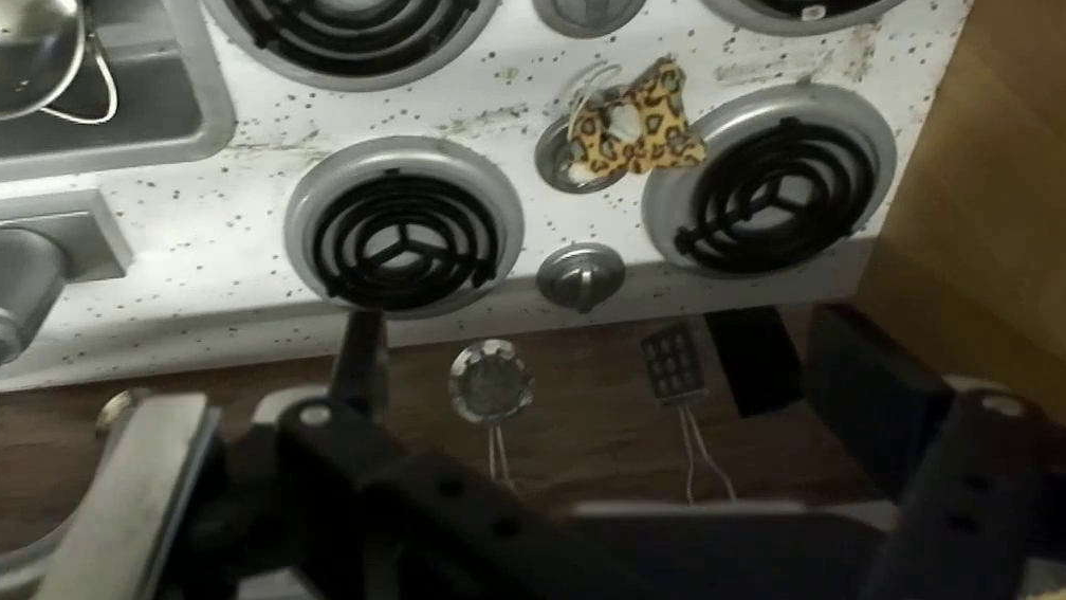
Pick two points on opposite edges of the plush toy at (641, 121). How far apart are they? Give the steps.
Actual size ≈ 5.8 cm
Edges: (568, 141), (684, 110)
Size in the image = √((684 − 568)² + (141 − 110)²) = 120 px
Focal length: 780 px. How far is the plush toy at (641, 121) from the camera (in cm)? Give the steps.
Depth = focal length × actual size / size in the image = 780 × 5.8 / 120 = 37.7 cm
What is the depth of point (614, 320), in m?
0.511
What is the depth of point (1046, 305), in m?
0.333
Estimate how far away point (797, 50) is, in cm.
37.6
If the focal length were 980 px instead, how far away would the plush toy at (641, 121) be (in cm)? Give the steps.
Depth = focal length × actual size / size in the image = 980 × 5.8 / 120 = 47.4 cm
